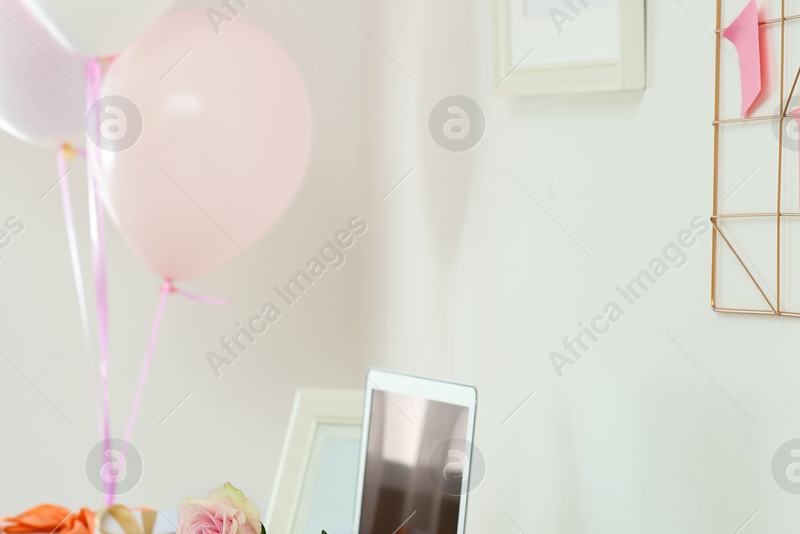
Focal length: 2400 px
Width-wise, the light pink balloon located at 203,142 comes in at 24 centimetres.
